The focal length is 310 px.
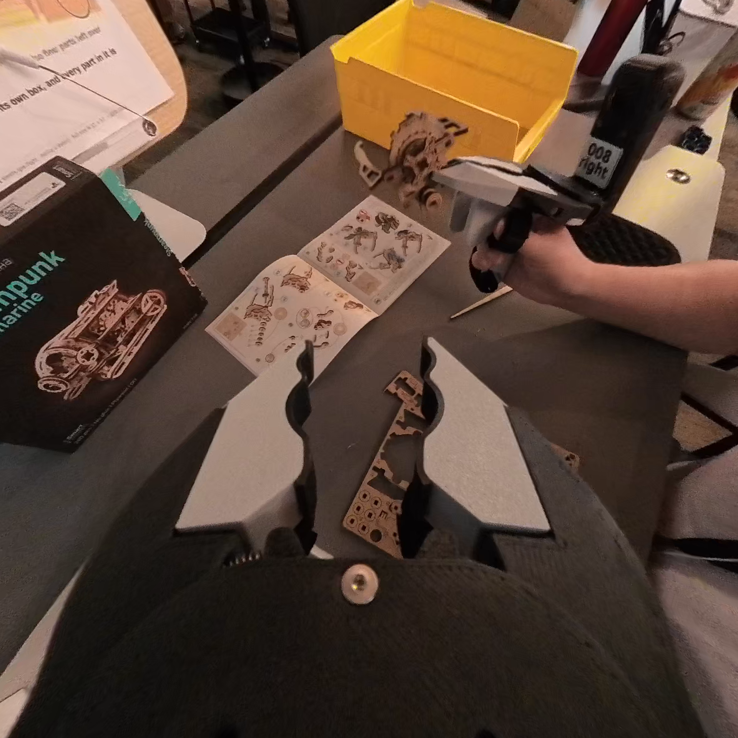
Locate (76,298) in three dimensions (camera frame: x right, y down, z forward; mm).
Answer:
(-222, -54, 235)

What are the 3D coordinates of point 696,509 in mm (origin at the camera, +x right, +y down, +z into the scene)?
(301, 129, 285)

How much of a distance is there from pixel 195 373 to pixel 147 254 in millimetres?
125

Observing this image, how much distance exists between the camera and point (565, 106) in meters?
0.580

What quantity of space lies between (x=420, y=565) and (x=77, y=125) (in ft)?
1.287

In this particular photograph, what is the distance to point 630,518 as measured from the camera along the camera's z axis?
11.50 inches

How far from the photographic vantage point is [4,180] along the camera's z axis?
23.0 cm

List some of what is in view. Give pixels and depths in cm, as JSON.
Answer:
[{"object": "flat wooden parts sheet", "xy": [383, 479], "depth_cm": 30.1}, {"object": "dark model box", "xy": [80, 303], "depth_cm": 23.9}, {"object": "thin wooden stick", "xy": [486, 301], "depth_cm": 38.3}, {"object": "yellow bin", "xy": [451, 75], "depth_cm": 52.7}, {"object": "open instruction booklet", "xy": [319, 279], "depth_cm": 37.7}]

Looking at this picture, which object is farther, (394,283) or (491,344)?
(394,283)

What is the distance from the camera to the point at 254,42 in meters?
1.800

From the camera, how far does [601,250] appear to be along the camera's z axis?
0.405 metres

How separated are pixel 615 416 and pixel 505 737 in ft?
1.264

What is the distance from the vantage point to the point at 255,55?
188.7 centimetres

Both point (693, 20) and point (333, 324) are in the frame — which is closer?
point (333, 324)

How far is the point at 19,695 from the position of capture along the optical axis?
0.226m

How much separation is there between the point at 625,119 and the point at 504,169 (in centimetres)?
9.1

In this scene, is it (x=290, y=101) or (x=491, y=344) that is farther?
(x=290, y=101)

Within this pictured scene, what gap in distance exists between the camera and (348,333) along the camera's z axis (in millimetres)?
344
